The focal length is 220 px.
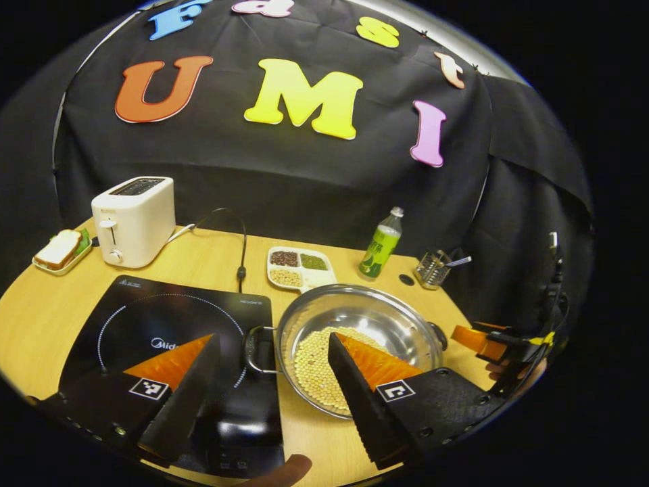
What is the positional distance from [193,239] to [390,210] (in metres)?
0.621

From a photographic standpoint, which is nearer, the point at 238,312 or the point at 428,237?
the point at 238,312

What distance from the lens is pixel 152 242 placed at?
0.330 metres

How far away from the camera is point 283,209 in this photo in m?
0.662

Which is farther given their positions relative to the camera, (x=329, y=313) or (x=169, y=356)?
(x=329, y=313)

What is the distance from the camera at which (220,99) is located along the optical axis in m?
0.432

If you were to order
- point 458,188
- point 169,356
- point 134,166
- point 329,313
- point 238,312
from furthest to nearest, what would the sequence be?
1. point 458,188
2. point 134,166
3. point 329,313
4. point 238,312
5. point 169,356

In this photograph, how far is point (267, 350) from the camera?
222mm

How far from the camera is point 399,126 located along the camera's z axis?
0.601m

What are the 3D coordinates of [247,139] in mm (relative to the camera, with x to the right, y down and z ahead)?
(-209, -345, 530)

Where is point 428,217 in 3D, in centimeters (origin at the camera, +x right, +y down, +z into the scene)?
(39.4, -10.9, 74.2)

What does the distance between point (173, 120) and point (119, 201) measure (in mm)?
381

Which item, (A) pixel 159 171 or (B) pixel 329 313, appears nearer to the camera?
(B) pixel 329 313

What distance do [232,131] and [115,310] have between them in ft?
1.898

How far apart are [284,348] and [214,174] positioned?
0.563 metres

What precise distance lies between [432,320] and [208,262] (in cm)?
51.3

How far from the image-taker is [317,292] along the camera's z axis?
0.321m

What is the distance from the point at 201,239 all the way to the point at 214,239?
0.117 feet

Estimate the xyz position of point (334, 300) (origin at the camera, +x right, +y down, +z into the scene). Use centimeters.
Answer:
(1.8, 10.3, 33.5)

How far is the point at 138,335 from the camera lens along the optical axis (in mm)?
164

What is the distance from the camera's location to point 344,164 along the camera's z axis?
0.633m

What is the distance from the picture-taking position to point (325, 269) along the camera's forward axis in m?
0.485

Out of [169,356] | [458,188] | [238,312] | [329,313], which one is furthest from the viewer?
[458,188]
